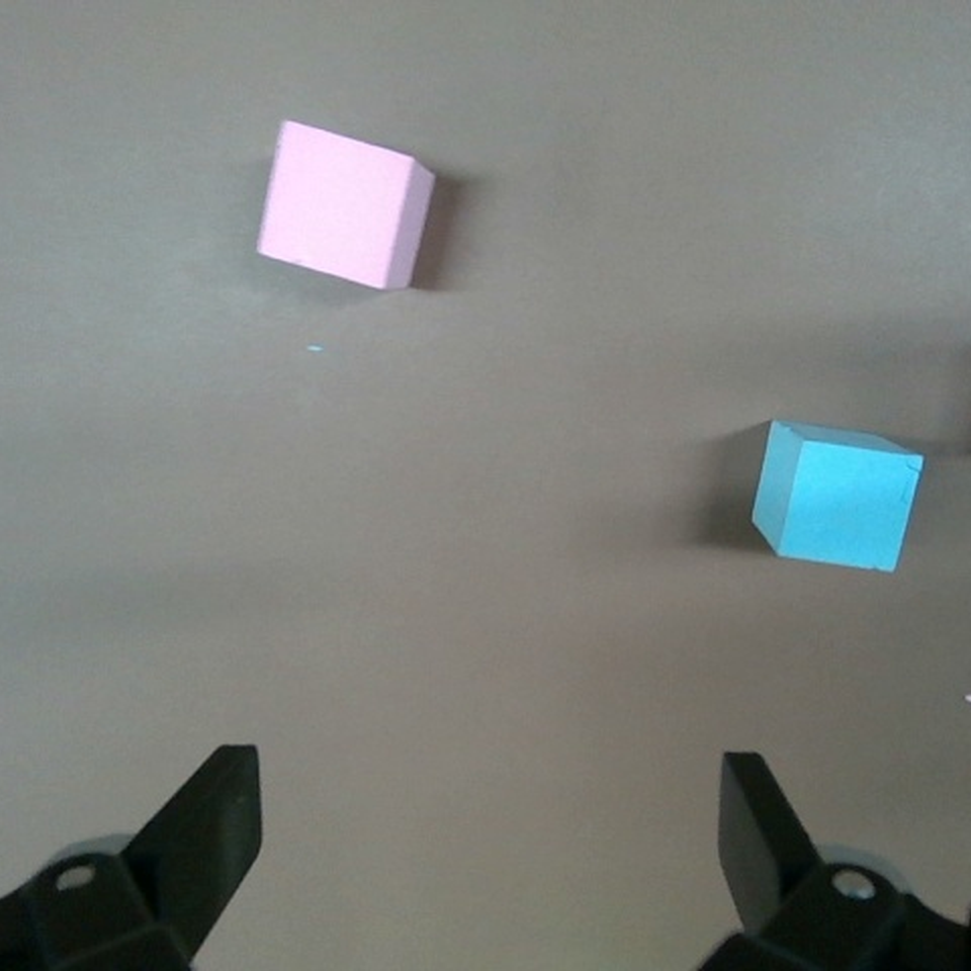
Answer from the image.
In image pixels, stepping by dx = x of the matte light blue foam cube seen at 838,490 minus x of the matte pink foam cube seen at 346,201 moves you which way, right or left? right
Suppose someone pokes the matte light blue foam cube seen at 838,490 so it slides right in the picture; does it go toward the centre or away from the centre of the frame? away from the centre
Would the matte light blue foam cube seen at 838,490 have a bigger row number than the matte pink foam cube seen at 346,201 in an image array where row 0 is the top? yes
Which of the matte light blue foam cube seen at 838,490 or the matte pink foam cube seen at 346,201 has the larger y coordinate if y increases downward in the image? the matte light blue foam cube
